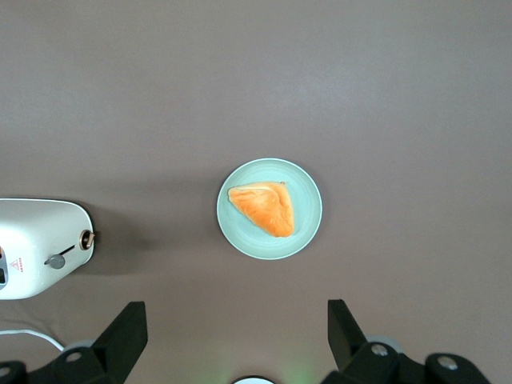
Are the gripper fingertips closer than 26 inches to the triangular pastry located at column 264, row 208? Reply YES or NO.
YES
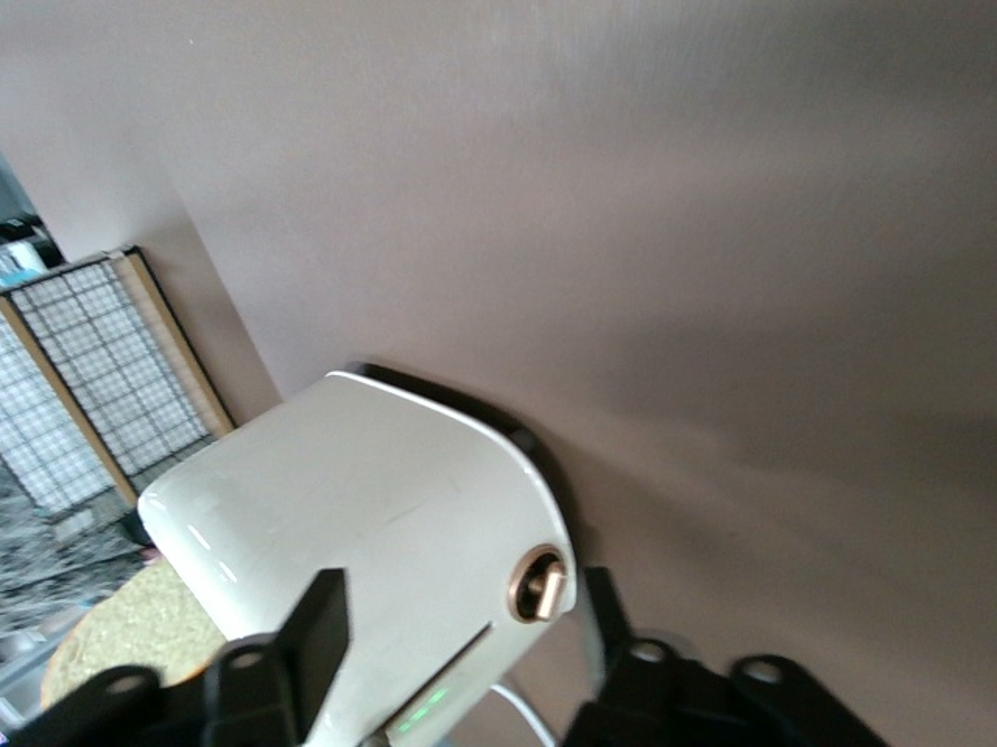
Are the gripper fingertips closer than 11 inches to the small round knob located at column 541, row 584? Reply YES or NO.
YES
